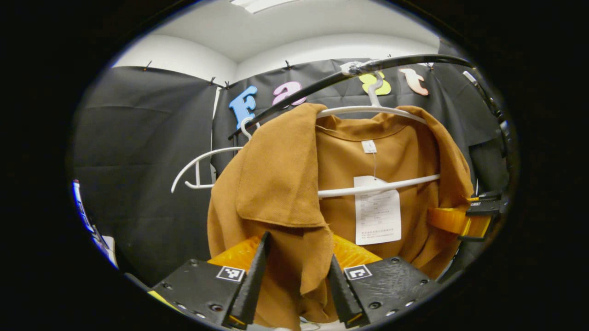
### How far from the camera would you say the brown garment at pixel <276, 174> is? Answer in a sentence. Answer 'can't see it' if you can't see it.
It's 9.6 centimetres away.

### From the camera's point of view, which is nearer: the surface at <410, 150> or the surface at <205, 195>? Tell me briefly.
Should be the surface at <410, 150>.

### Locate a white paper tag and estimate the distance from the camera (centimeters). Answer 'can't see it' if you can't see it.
<378, 211>, 13.5 centimetres

